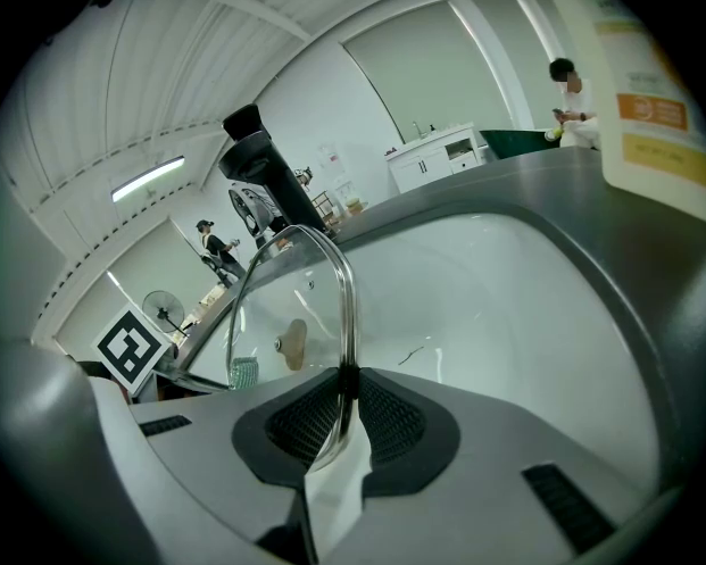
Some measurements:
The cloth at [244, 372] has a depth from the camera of 18.6 cm.
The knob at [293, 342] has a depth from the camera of 21.8 cm.
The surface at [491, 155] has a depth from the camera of 140.1 cm.
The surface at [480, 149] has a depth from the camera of 137.9 cm.
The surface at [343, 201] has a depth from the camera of 219.9 cm.
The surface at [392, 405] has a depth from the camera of 6.9 cm.
